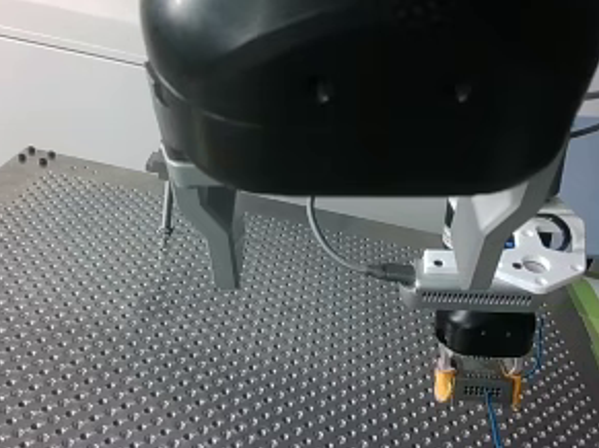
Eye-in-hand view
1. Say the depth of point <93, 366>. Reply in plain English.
Point <93, 366> sits about 574 mm away.
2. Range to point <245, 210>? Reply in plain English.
Roughly 903 mm from the viewpoint.
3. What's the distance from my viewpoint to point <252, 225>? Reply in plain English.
That's 870 mm.
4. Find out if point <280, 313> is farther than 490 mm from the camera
Yes
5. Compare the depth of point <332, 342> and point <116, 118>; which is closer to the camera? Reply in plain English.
point <332, 342>
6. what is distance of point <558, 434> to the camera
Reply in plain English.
Depth: 612 mm.
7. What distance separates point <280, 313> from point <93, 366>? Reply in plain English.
Estimated: 214 mm.
